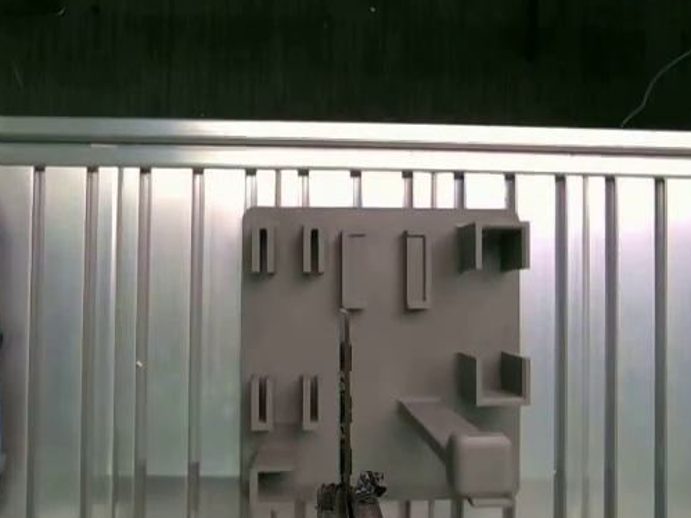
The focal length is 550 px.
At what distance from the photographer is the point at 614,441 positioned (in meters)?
0.427

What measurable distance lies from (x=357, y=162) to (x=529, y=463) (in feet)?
0.863

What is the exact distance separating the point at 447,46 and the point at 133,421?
1129 mm

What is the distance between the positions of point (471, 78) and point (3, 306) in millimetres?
1121

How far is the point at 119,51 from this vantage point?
3.917ft

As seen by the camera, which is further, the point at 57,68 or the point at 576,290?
the point at 57,68

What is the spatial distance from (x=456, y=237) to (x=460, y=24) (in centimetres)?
101.7

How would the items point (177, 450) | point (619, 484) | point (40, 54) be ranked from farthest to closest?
1. point (40, 54)
2. point (619, 484)
3. point (177, 450)

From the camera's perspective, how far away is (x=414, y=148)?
1.411ft

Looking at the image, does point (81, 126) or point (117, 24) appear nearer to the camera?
point (81, 126)

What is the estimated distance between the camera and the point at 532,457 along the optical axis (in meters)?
0.420

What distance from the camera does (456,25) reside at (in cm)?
127.4

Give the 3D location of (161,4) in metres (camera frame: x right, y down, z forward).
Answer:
(-0.409, -0.564, 1.207)

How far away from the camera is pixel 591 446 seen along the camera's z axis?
0.425 metres

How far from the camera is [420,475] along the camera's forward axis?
15.98 inches

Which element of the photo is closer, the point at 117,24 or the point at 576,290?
the point at 576,290

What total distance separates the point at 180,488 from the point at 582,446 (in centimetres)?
30.6

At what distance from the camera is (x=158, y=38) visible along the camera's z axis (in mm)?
1202

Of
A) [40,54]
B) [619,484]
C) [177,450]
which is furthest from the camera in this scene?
[40,54]

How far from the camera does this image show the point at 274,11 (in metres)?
1.232

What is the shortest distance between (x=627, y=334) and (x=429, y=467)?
184 mm

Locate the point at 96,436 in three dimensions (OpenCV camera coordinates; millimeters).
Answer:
(-185, 132, 390)

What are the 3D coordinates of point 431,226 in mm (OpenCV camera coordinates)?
(63, -24, 416)
